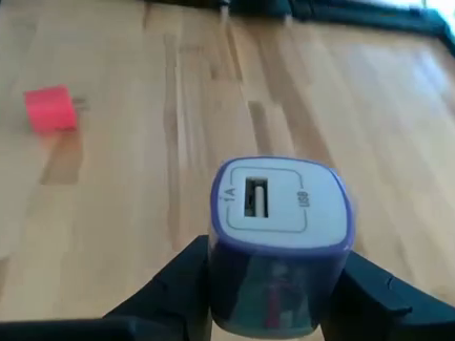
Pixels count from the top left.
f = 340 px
Q: 12 mm of clearance, enough for the lavender USB charger?
A: no
Q: camera to the red block distance pls
A: about 322 mm
Q: Give the true size of the lavender USB charger along its longest axis.
A: about 42 mm
Q: Please tell me the depth of the lavender USB charger as seen from the camera.
A: about 64 mm
